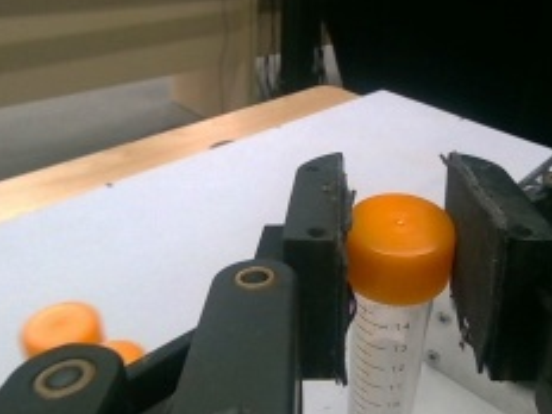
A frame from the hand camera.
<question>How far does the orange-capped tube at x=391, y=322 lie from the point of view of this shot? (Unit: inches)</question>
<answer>3.6 inches</answer>
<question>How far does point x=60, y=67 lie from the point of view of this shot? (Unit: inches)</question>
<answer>60.5 inches</answer>
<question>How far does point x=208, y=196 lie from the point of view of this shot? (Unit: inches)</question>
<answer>17.8 inches</answer>
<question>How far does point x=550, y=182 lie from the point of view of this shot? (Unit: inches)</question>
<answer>7.0 inches</answer>
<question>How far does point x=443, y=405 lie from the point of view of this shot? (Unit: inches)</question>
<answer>10.6 inches</answer>
